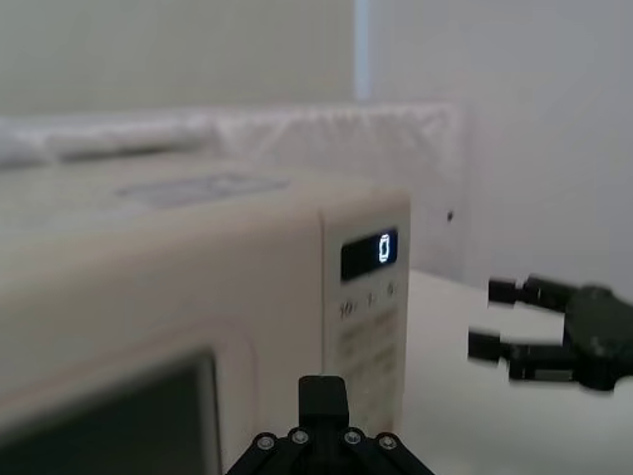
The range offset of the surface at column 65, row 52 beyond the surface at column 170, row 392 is 32.3 cm.
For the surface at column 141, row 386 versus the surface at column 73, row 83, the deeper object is the surface at column 73, row 83.
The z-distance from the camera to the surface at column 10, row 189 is 31.1 cm.
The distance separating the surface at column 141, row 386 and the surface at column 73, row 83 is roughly 47.1 cm.
